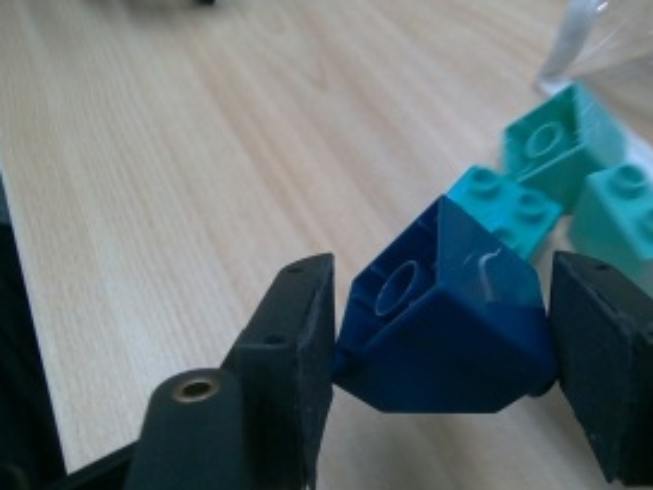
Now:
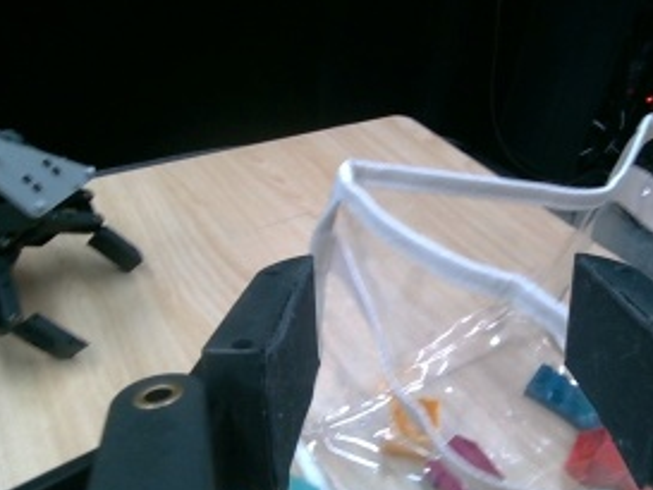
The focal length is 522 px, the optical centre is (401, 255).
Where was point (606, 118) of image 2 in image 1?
out of view
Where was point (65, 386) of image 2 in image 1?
[209, 31]
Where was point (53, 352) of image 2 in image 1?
out of view
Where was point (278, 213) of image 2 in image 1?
out of view
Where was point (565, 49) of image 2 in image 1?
out of view
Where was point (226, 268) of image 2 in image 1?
out of view
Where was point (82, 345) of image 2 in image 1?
out of view
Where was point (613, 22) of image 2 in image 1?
out of view
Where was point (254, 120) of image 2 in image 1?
out of view
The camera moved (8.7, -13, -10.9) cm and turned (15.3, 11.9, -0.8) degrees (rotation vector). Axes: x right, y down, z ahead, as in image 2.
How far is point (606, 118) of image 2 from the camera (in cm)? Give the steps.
Same point in image 1: out of view, so can't triangulate
Depth by eye: about 191.3 cm
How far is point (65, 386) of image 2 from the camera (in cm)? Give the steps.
Same point in image 1: (209, 31)
Lens distortion: small
Without the rotation = (209, 31) rotated by (-15.3, -11.9, 0.8) degrees = (97, 165)
Parallax in y = 165 - 386 = -221 px
Pixels from centre = 165 - 255 = -90 px
Depth = (focal length * move down - pixels from centre * move ahead) / parallax = (522 * (-13) - (-90) * (-10.9)) / (-221) = (-6786 - 981) / (-221) = -7767 / (-221) = 35.1 cm
